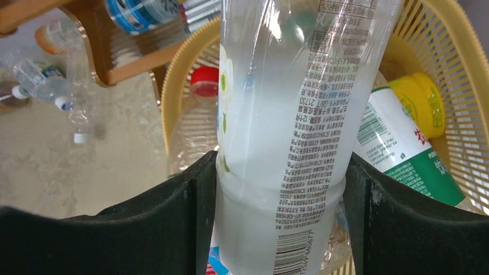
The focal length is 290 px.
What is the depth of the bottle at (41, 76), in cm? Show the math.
Physical size ~ 7.7 cm
Opposite edges: (28, 92), (52, 64)
Size in pixels = sqrt((52 - 28)**2 + (92 - 64)**2) = 37 px
Distance from the camera = focal length * physical size / size in pixels = 290 * 7.7 / 37 = 60.4 cm
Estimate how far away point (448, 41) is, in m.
0.212
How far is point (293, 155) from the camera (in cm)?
9.7
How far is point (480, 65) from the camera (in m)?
0.190
